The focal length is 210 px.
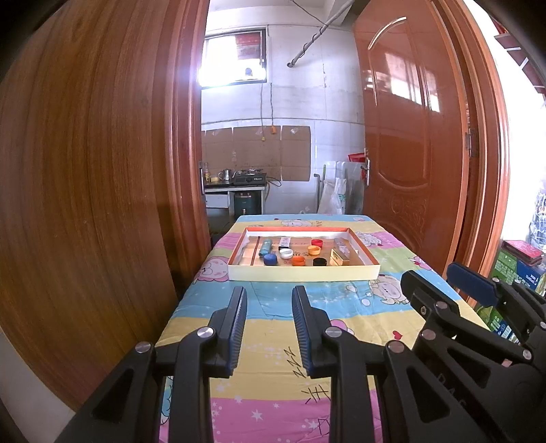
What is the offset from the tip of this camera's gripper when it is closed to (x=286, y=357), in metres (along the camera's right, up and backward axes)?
(0.019, -0.111, -0.093)

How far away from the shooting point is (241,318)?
0.326 ft

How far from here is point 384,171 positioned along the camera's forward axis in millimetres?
1006

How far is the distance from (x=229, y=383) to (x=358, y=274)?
0.298 m

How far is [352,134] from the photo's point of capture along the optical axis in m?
2.158

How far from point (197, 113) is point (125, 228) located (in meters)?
0.335

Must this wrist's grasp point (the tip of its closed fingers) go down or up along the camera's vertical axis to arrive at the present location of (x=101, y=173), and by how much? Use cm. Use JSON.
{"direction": "up", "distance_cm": 10.6}

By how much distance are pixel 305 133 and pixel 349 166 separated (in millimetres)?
649

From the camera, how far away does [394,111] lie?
773 mm

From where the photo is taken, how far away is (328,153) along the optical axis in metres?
2.260

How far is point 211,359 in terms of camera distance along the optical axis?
0.067 metres

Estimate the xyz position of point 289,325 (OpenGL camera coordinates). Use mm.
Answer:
(26, -125, -277)

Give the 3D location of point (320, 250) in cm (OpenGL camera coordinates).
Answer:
(12.2, -3.1, -50.6)

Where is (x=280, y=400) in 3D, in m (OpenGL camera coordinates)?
(0.009, -0.167, -0.167)

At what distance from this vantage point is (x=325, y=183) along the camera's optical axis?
1978mm

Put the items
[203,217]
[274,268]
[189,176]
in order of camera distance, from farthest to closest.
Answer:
[203,217], [189,176], [274,268]

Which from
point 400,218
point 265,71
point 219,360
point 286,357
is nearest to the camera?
point 219,360

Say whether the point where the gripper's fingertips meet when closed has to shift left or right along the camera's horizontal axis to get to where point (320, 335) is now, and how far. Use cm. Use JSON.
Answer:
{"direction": "right", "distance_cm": 2.0}

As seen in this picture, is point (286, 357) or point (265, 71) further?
point (265, 71)

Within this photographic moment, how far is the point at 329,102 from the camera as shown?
2.029 m

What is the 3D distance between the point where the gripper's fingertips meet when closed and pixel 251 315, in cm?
18.9

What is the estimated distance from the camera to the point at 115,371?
0.047 metres

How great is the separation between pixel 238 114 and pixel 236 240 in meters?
2.133

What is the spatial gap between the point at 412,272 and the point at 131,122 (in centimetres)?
34.4

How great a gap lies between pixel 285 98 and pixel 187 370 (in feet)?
8.536

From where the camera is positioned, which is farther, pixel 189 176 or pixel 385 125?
pixel 385 125

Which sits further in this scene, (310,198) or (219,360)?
(310,198)
